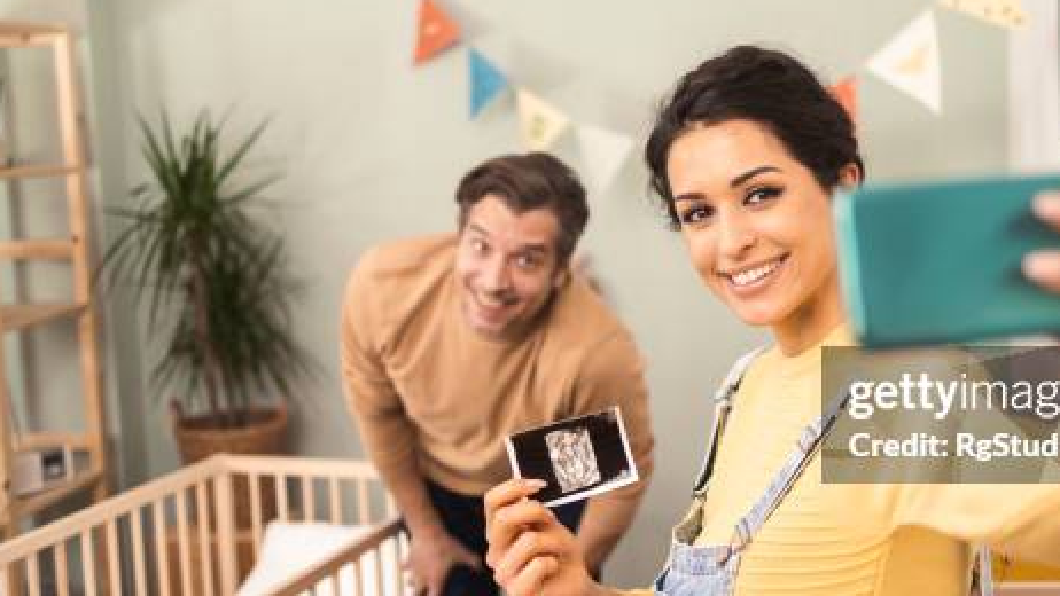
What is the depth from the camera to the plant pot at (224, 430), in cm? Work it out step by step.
Edges: (174, 438), (289, 430)
True size across the line of sight ≈ 31.2 cm
Size in pixels = sqrt((289 - 174)^2 + (438 - 430)^2) = 115 px
Focal length ≈ 1230 px
Depth = focal length * true size / size in pixels = 1230 * 31.2 / 115 = 333.7 cm
